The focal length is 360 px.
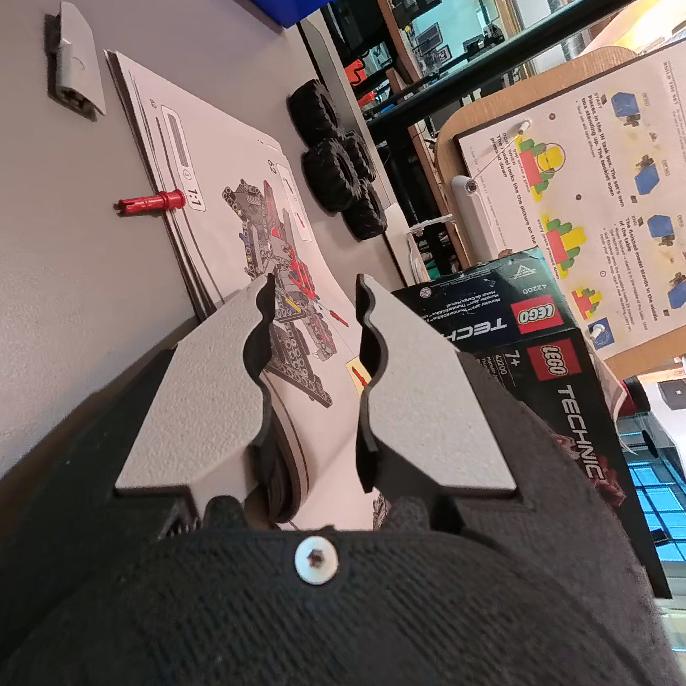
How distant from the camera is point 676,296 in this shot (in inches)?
16.74

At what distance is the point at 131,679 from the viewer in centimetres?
4.2

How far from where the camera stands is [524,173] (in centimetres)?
37.1

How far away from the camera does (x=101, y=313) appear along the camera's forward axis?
0.102 metres

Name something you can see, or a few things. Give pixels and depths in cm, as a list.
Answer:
- instruction booklet (240, 214): 17.3 cm

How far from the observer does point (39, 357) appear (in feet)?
0.279

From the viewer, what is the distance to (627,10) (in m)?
3.485

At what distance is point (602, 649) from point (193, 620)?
4.9 cm

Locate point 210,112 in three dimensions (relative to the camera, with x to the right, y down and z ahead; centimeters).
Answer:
(-7.1, -12.3, 17.4)

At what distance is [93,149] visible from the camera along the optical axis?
0.110 metres

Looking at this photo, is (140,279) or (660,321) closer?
(140,279)

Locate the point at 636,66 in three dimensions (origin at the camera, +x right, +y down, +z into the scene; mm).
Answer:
(294, -283, 364)

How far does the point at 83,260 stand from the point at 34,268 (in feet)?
0.045

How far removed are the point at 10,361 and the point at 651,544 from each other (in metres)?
0.451

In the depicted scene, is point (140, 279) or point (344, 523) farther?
point (344, 523)

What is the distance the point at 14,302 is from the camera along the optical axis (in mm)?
82

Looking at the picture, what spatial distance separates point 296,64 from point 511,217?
0.870ft
